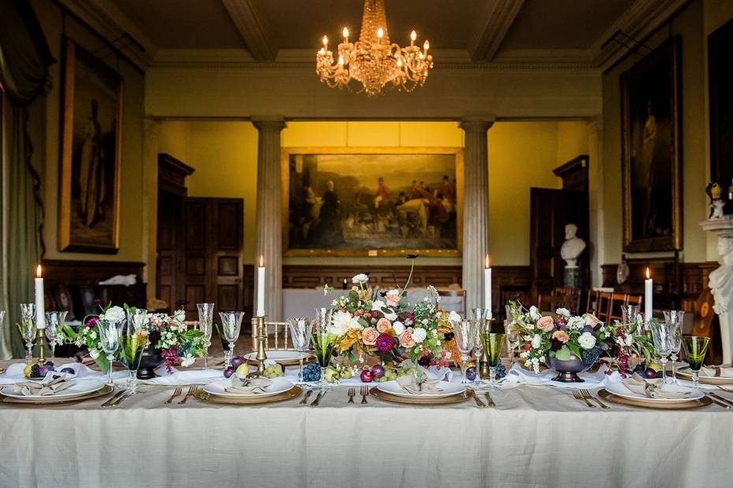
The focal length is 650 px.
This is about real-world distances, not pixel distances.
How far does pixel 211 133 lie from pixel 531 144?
5867 mm

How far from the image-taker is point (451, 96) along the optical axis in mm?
8914

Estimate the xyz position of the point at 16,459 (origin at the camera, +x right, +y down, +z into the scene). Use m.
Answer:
(-1.06, 0.65, 1.96)

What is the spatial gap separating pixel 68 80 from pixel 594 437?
6.53m

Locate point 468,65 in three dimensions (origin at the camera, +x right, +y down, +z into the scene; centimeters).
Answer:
(140, -245, 888)

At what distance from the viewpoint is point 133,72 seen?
28.3ft

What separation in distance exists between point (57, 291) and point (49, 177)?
46.2 inches

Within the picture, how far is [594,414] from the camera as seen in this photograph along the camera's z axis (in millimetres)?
1988

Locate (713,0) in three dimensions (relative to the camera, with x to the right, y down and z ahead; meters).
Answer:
(3.18, -2.24, 5.94)

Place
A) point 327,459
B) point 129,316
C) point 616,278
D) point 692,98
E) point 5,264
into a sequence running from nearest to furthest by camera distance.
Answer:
point 327,459, point 129,316, point 5,264, point 692,98, point 616,278

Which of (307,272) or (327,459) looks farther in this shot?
(307,272)

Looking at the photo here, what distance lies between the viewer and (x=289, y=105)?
8.98m

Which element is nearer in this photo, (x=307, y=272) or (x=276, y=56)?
(x=276, y=56)

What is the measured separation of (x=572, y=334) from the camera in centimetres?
246

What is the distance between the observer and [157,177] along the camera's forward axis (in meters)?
9.90

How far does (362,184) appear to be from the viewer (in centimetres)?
1161

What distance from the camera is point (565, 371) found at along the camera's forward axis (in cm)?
251

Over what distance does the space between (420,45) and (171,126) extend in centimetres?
468

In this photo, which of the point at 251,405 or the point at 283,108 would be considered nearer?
the point at 251,405

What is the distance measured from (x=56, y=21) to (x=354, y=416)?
6.24 m

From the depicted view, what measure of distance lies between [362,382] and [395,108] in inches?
274

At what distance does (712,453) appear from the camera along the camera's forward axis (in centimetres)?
195

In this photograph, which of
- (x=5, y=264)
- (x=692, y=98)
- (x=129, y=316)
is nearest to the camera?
(x=129, y=316)
